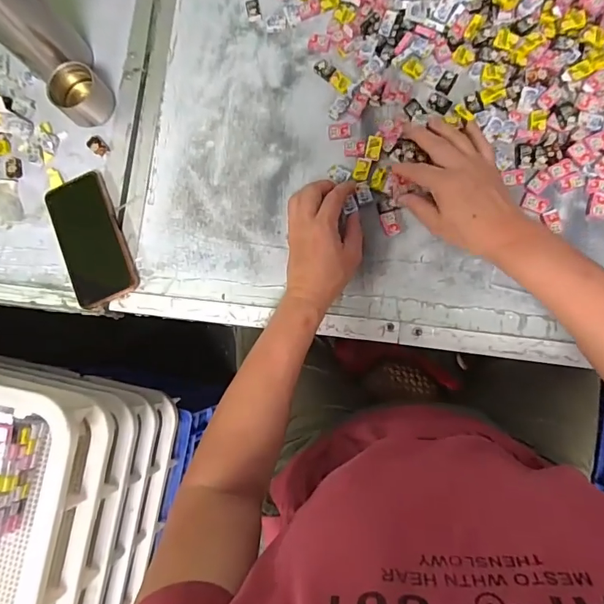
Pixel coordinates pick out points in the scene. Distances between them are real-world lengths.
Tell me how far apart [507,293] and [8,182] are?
0.636 m

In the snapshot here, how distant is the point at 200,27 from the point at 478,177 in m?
0.414

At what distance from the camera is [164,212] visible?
21.88 inches

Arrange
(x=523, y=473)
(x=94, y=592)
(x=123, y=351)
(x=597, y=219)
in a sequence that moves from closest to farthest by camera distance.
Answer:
(x=523, y=473) → (x=597, y=219) → (x=94, y=592) → (x=123, y=351)

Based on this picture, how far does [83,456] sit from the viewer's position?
502 millimetres

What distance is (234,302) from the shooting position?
20.87 inches

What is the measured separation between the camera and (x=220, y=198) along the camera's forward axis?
0.545 metres

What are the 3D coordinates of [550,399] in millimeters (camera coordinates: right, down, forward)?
(345, 136, 608)

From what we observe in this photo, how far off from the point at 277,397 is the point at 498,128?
38.9cm

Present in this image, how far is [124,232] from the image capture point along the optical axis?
55.4 cm

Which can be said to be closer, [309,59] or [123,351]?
[309,59]

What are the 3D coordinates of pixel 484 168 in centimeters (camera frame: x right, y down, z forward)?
(18.1, -13.3, 43.4)

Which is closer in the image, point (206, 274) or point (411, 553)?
point (411, 553)

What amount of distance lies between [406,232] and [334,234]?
97 mm

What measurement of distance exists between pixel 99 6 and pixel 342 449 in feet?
2.125

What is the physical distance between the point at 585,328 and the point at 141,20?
2.117 feet

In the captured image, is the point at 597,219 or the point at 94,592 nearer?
the point at 597,219

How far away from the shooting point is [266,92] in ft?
1.813

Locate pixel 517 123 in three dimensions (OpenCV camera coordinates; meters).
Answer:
(0.248, -0.205, 0.502)

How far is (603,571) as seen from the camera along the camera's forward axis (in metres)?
0.224

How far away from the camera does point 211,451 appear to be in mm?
389

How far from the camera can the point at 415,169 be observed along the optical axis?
468 millimetres

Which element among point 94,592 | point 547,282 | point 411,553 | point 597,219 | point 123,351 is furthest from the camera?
point 123,351
